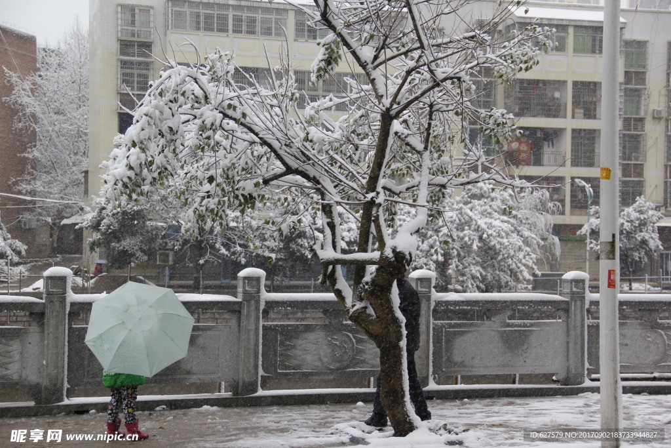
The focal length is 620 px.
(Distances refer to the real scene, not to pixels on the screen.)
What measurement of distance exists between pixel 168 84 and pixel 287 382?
6059 mm

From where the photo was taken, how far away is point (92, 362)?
7633 millimetres

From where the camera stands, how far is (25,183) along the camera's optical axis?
44375mm

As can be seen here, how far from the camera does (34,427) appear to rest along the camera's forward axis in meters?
6.86

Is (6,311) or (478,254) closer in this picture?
(6,311)

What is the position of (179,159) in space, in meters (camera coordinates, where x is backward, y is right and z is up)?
(-6.32, -1.58, 0.65)

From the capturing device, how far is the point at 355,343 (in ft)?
27.2

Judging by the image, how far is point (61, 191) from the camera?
43.8 m

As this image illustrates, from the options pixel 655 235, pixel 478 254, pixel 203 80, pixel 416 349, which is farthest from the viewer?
pixel 655 235

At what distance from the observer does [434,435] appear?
595 centimetres

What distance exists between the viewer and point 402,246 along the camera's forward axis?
5.61 m

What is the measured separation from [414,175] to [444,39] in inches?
72.1

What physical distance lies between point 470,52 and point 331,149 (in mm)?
1926

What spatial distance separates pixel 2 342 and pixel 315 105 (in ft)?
15.0

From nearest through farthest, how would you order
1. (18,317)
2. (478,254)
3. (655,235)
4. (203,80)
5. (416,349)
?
(203,80), (416,349), (18,317), (478,254), (655,235)

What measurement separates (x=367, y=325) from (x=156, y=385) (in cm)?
362

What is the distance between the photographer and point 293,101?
6355mm

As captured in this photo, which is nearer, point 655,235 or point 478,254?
point 478,254

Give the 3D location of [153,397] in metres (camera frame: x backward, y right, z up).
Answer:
(-7.73, -2.26, -2.14)

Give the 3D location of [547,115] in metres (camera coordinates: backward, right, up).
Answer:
(-37.50, 12.74, 6.50)

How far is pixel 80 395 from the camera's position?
955cm

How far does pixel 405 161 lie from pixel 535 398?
3.84 meters

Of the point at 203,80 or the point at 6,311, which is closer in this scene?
the point at 203,80
